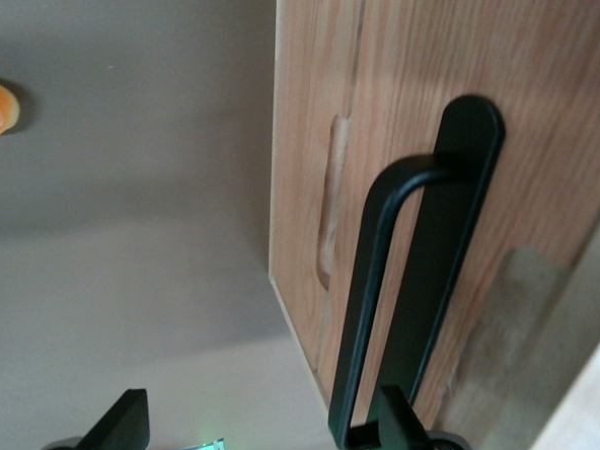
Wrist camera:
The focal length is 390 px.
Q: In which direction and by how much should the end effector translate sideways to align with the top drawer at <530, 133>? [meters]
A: right by 0.081
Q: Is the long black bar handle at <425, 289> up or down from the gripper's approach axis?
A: up
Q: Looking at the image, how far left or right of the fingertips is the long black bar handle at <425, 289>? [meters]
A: right by 0.068
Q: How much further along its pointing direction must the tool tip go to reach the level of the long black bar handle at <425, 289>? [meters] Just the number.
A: 0.005
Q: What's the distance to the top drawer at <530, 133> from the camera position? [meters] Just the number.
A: 0.112
